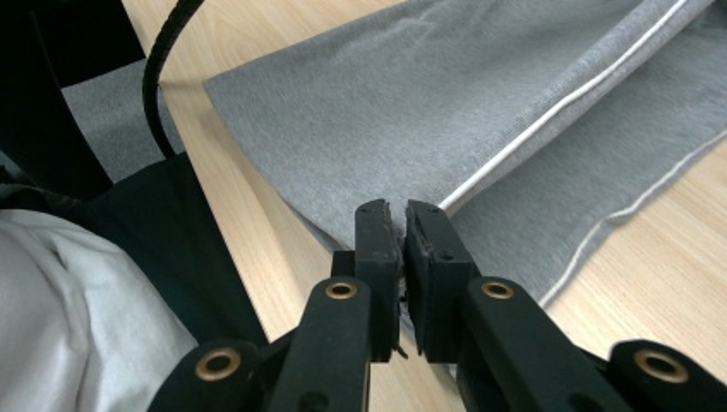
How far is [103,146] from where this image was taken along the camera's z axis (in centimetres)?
118.9

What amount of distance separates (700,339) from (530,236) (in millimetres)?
76

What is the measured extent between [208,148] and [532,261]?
0.204 m

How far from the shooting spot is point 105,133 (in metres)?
1.227

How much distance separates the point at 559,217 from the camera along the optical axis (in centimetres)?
18.8

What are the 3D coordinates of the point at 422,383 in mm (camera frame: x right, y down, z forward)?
(25, 74, 155)

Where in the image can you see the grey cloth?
[429, 95]

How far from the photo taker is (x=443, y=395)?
15.2cm

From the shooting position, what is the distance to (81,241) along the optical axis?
0.754 ft

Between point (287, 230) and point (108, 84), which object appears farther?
point (108, 84)

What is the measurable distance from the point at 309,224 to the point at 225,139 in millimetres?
96

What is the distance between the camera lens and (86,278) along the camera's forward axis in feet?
0.680

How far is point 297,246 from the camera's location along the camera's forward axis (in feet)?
0.648

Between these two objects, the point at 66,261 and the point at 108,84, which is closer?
the point at 66,261

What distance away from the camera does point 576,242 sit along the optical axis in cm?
18.1

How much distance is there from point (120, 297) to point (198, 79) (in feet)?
0.555

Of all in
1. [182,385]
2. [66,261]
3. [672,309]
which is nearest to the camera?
[182,385]

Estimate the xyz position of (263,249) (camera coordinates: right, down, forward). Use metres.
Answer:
(-0.053, 0.024, 0.199)
